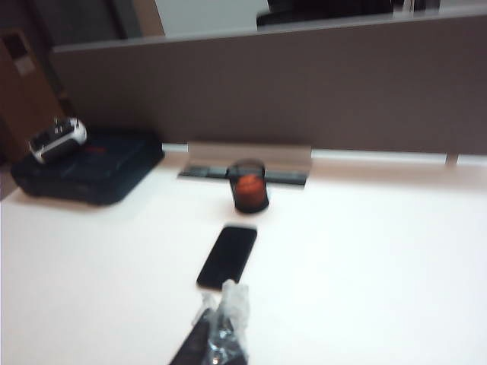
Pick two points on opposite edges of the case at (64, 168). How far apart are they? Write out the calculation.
Actual size ≈ 39.8 cm
Edges: (12, 168), (151, 168)
Size in the image = 151 − 12 = 139 px
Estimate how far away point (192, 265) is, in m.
0.701
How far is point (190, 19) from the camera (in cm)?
217.0
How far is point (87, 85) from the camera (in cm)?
102.1
